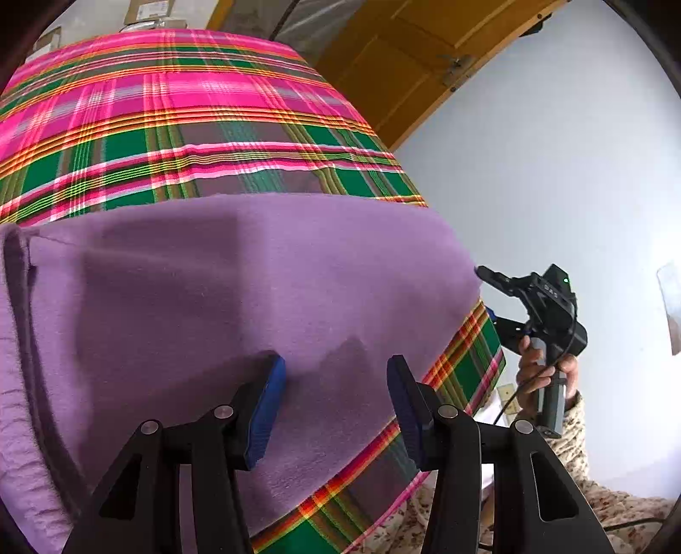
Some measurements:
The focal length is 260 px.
Where in the image do you see the purple fleece garment, and how far from the camera (in cm)? (Use "N/A" if it's out of view.)
column 234, row 290, 12.0 cm

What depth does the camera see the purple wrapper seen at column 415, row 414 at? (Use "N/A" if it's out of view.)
N/A

